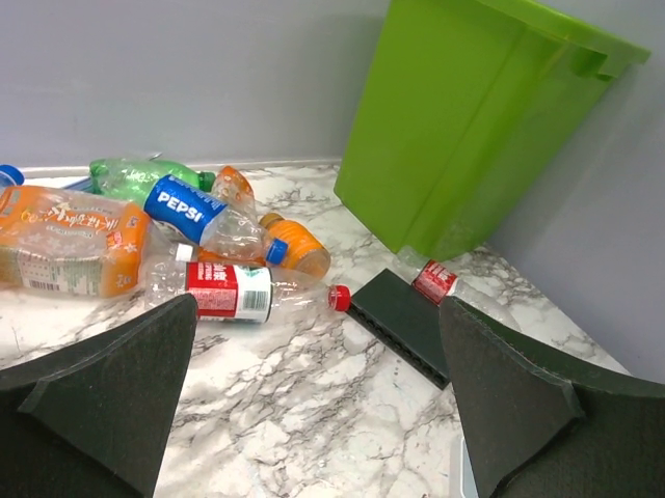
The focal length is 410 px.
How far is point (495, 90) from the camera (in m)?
0.473
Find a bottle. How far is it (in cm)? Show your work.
Pixel: (230, 291)
Edges: (147, 286), (349, 301)
Span in the image = √((349 - 147)² + (301 - 286)²) = 203 px
Real span ≈ 22.6 cm
Depth = focal length · real span / span in the image = 410 · 22.6 / 203 = 45.6 cm
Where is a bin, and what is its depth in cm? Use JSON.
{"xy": [481, 85], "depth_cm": 48.2}
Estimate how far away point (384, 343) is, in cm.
51.7
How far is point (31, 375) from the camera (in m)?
0.078
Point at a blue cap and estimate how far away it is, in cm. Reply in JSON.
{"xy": [275, 254], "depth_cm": 48.6}
